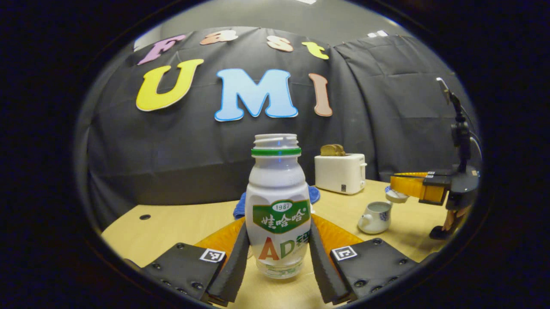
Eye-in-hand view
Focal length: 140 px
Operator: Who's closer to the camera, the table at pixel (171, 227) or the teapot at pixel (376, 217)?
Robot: teapot
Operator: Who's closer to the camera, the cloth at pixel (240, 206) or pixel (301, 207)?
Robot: pixel (301, 207)
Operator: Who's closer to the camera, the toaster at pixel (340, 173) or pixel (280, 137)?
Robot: pixel (280, 137)
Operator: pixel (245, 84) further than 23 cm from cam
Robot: Yes
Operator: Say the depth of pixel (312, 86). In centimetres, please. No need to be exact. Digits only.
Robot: 69
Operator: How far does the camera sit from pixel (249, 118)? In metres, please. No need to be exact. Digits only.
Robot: 0.57
